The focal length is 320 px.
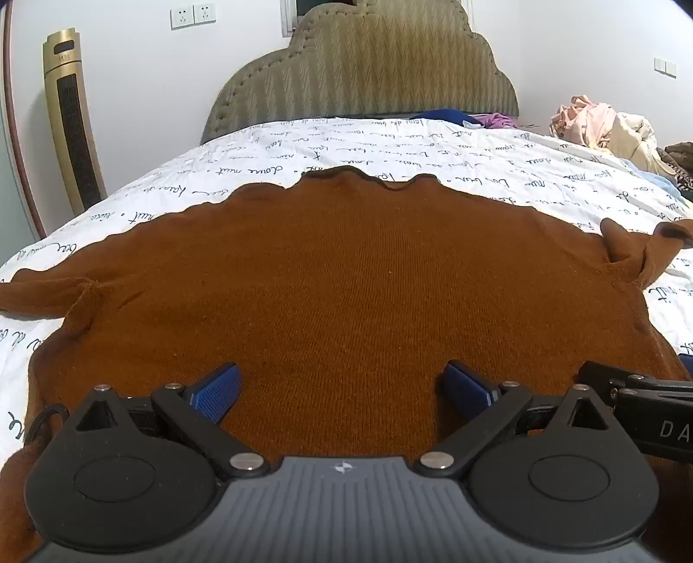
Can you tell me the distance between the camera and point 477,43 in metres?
1.425

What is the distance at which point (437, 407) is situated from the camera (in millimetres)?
130

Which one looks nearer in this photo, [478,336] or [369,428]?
[369,428]

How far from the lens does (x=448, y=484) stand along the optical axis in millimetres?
53

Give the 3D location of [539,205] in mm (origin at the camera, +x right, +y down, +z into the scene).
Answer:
(239, -101, 335)

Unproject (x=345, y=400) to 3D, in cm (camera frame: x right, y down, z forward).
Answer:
(0.1, 4.9, 13.5)

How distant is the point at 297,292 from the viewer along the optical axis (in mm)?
194

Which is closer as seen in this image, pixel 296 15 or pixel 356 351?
pixel 356 351

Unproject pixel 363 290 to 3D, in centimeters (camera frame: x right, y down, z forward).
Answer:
(1.2, 0.2, 19.6)

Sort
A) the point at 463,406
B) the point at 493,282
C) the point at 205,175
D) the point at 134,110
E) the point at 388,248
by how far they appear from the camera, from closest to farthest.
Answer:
the point at 463,406, the point at 493,282, the point at 388,248, the point at 205,175, the point at 134,110

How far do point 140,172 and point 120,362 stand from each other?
1.151 m

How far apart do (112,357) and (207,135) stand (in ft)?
3.766

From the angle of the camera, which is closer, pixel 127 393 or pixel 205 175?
pixel 127 393

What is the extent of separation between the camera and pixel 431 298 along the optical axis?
0.189 m

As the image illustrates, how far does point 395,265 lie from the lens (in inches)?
8.61

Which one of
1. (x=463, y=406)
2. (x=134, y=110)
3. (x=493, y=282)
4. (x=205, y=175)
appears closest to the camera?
(x=463, y=406)

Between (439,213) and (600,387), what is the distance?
0.696 feet

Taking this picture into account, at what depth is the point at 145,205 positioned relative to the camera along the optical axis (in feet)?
1.069

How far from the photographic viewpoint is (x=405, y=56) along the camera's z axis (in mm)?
1264

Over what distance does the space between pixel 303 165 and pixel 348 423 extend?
0.379m

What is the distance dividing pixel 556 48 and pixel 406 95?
130.6 cm

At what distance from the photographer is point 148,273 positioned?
0.212 metres

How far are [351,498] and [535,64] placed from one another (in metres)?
2.598
